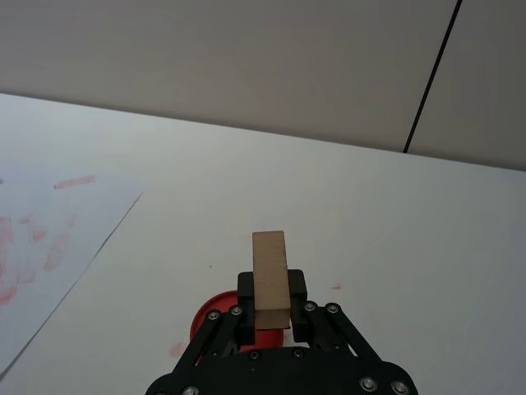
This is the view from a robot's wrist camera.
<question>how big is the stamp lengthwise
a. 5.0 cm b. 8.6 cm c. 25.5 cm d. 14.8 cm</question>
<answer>a</answer>
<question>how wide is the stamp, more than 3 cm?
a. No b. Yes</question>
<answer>a</answer>
